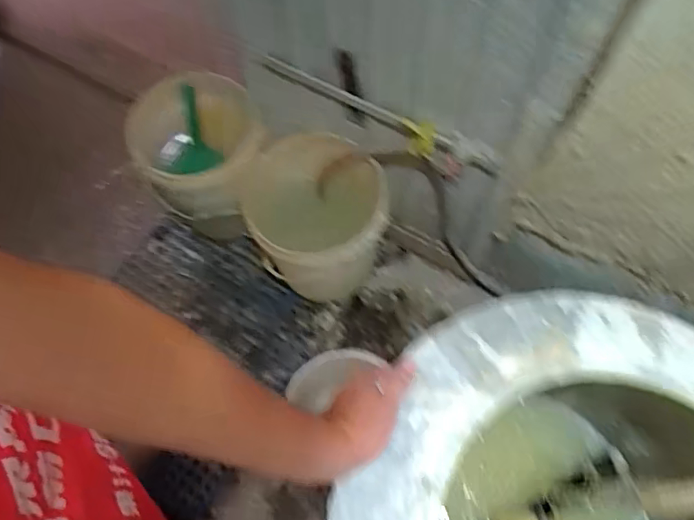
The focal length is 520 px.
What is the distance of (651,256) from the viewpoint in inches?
40.39

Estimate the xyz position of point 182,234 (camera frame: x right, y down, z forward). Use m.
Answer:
(-0.509, -0.078, 1.608)

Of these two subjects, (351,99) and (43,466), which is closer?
(43,466)

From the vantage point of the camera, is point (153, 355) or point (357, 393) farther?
point (357, 393)

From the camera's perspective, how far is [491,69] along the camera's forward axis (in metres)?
0.86

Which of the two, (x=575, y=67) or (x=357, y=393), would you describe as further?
(x=575, y=67)

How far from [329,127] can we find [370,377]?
2.714ft

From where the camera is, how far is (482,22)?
811mm

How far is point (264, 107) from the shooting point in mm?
1321

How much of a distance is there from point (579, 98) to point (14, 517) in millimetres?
859

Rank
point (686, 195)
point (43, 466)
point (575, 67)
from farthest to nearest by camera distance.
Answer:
point (686, 195)
point (575, 67)
point (43, 466)

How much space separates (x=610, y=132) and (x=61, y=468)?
88.7 centimetres

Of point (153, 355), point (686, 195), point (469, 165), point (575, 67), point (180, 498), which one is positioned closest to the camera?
point (153, 355)

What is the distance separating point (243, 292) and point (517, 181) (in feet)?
2.72

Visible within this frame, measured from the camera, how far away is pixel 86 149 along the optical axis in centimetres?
192.0

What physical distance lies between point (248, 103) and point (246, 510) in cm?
101.3

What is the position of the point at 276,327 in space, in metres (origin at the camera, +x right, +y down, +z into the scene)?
(-0.197, 0.187, 1.453)

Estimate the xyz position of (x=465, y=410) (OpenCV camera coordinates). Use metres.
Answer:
(0.109, 0.139, 0.483)

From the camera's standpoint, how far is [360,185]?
1352 mm

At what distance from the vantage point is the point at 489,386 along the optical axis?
486mm

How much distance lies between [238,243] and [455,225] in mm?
656

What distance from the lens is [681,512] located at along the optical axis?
48.8cm

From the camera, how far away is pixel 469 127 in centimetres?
97.8
